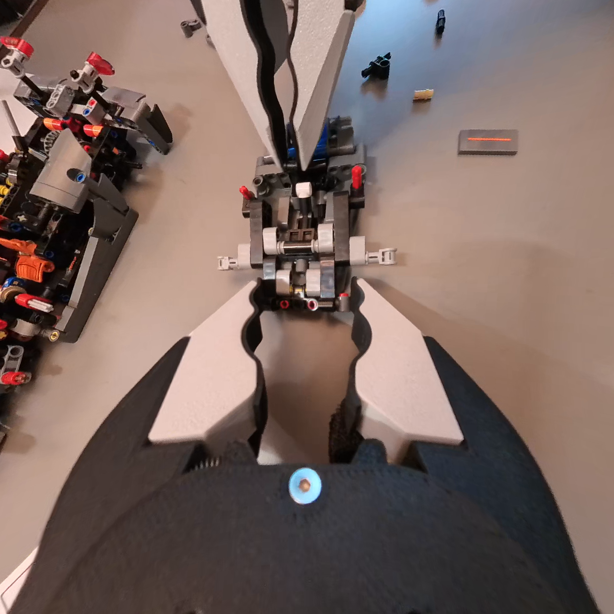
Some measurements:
Input: Now find how far the point at (x=42, y=295) is from the point at (x=23, y=35). Answer in m. Round it.
Output: 0.34 meters or so.
Input: Estimate the camera's range to the point at (x=605, y=42). Answer in m. Round it.
Output: 0.16 meters.
Input: Compare the depth of the point at (x=469, y=427) and the point at (x=267, y=175). Which is farther?
Output: The point at (x=267, y=175) is the more distant one.
Input: Tell me if the point at (x=23, y=35) is nearer to the camera than 0.6 meters.
Output: Yes
Input: From this vantage point, how far off is the point at (x=428, y=147) (m)? Round it.
Output: Its depth is about 0.17 meters.
Input: distance camera the point at (x=136, y=259)
Answer in m. Round it.
Output: It's about 0.18 meters away.
